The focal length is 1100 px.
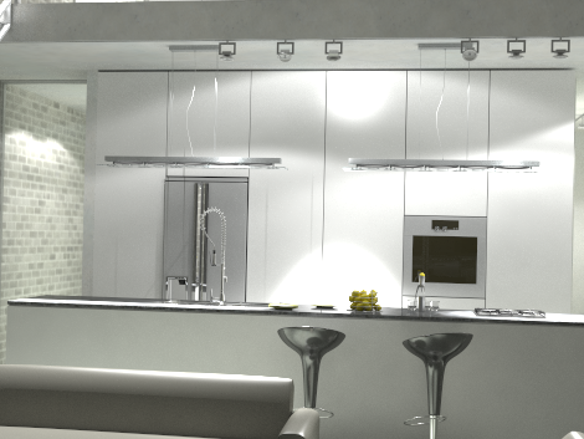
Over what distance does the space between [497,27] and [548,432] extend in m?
2.89

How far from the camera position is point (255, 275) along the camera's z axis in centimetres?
983

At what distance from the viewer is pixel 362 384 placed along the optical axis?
7.83 m

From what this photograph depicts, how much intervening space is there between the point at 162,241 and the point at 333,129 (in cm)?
184

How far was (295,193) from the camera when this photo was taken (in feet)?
32.2

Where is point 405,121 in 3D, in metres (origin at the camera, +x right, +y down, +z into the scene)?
(0.98, -0.86, 9.72)

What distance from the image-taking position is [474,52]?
8180 millimetres

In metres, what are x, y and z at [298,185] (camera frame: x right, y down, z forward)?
(0.06, -0.30, 9.81)

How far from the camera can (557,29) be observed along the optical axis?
26.6 feet

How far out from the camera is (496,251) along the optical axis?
31.5 ft

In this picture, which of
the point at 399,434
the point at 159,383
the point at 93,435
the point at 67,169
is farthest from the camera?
the point at 67,169

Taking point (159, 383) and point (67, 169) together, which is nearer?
point (159, 383)

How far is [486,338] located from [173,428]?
8.41 ft

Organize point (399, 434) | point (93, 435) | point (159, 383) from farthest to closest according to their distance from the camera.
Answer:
point (399, 434) > point (159, 383) > point (93, 435)

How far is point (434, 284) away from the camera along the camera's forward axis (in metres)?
9.67

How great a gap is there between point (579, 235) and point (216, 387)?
9.88 m

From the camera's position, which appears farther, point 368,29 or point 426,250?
point 426,250

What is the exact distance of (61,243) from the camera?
10698mm

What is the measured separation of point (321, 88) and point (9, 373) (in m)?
4.42

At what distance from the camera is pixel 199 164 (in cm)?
878

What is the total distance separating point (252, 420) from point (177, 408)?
1.44 ft

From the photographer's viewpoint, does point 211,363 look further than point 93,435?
Yes

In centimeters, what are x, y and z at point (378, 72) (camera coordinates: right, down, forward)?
(75, -128, 975)
